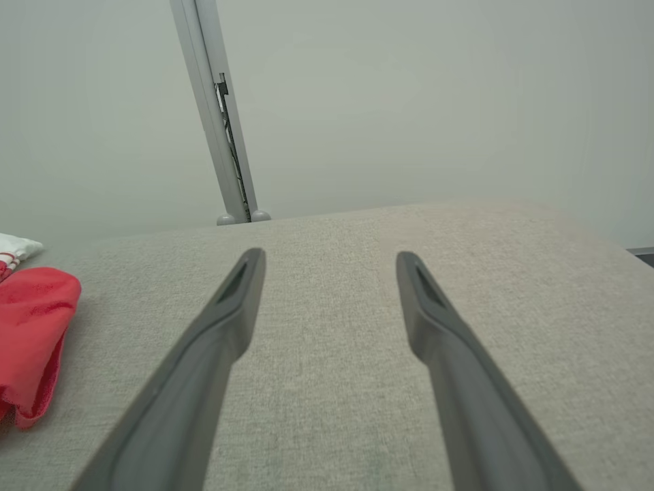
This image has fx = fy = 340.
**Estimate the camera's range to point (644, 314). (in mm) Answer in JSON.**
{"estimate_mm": 215}

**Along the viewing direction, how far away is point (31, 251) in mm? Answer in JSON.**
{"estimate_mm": 361}

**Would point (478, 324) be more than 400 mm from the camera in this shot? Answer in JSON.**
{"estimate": false}

